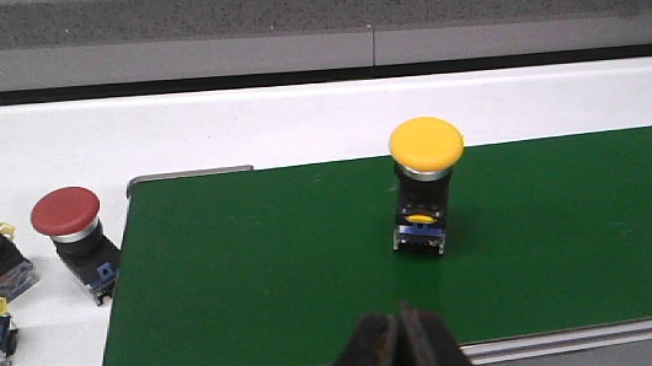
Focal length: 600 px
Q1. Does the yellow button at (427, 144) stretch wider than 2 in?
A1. No.

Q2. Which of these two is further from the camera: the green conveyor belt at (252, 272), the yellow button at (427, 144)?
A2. The green conveyor belt, by depth.

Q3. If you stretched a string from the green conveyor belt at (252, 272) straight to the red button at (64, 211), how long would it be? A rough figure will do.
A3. ~5 in

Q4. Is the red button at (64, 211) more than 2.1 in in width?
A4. No.

